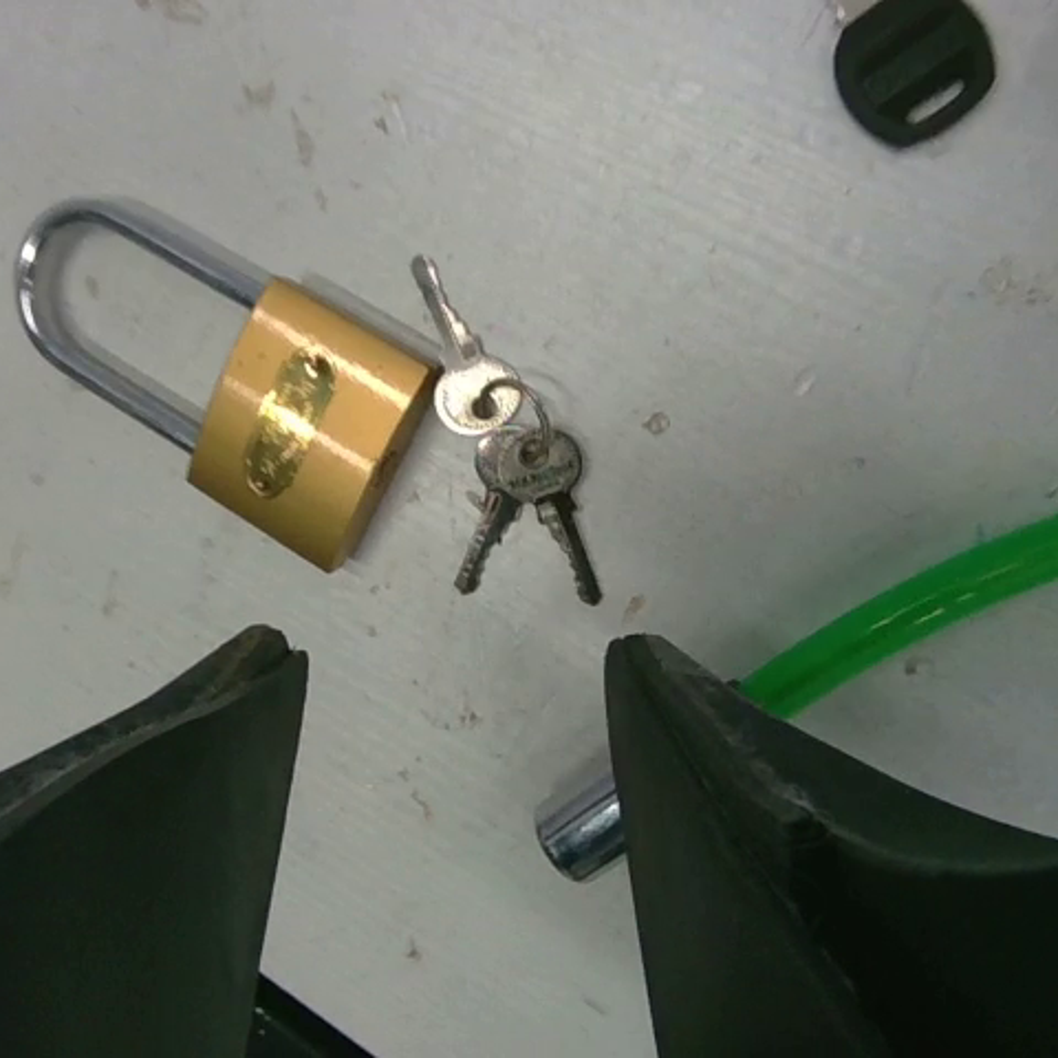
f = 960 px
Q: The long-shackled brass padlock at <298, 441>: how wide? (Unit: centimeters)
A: 4.8 cm
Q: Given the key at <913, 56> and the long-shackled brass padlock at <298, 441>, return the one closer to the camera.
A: the key
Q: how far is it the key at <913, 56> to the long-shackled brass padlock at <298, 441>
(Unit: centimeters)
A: 15.0 cm
